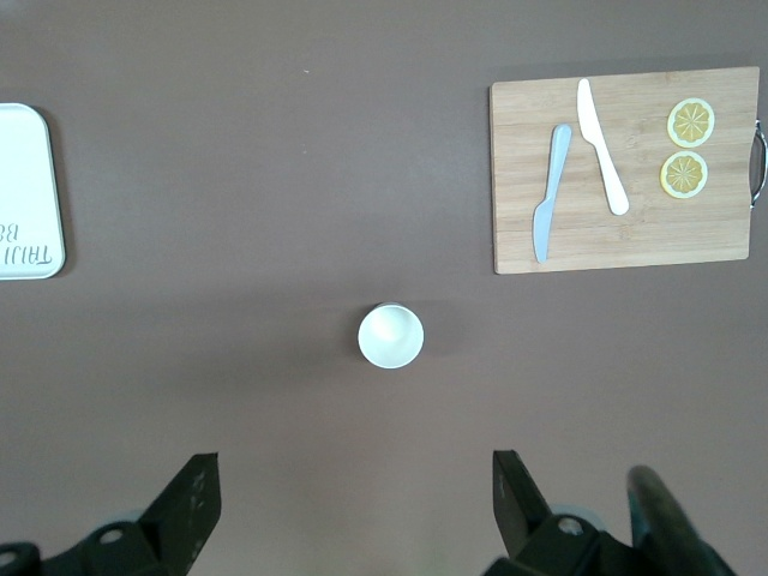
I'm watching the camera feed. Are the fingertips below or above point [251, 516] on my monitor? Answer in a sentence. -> In the picture, the fingertips are above point [251, 516].
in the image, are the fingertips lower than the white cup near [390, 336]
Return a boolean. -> True.
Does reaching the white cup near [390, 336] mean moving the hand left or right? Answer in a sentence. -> Relative to the gripper, the white cup near [390, 336] is on the right.
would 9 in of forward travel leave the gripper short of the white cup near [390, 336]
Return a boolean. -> true
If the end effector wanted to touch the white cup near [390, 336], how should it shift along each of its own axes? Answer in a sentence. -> It's 0.8 in to the right, 2.0 in down and 17.2 in forward in the gripper's frame.
